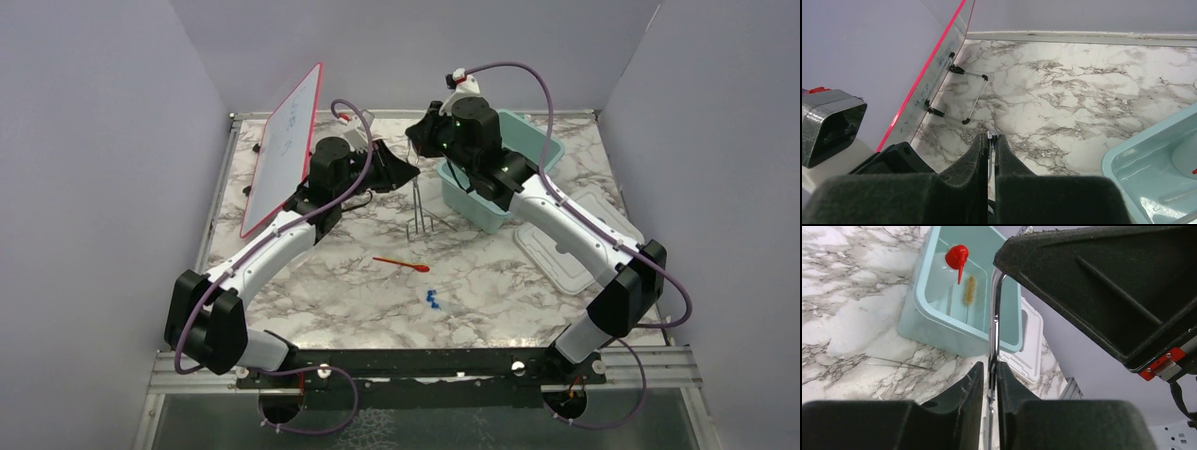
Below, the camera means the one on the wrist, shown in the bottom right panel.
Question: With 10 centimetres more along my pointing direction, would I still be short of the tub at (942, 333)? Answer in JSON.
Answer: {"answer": true}

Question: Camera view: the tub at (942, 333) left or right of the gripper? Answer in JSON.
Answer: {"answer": "left"}

